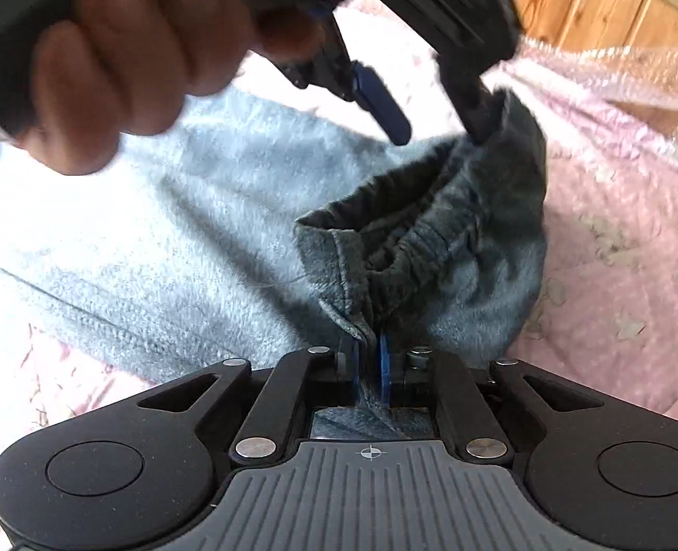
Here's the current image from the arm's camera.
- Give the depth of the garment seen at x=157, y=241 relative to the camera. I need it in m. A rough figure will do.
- Close to 0.22 metres.
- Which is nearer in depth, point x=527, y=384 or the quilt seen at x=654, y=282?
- That's point x=527, y=384.
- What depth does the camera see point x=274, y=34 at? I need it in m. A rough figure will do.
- Roughly 0.11 metres.
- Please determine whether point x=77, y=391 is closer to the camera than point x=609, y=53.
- yes
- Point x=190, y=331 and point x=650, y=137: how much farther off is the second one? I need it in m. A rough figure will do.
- About 0.19 metres further away.
